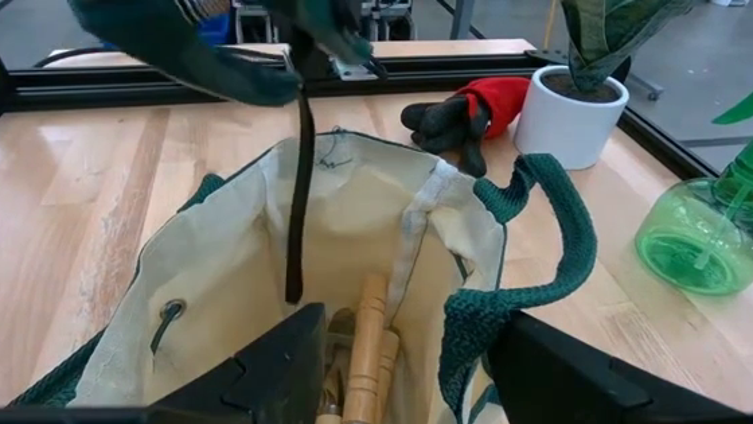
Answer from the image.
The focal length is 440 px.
(1) If this photo were cut into a left photo and a right photo, which one, right or left, would the green spray bottle located at (713, 234) mostly fit into?
Solution: right
(2) Sliding the camera sideways to centre the green spray bottle located at (713, 234), which way should it move, left or right?
Solution: right
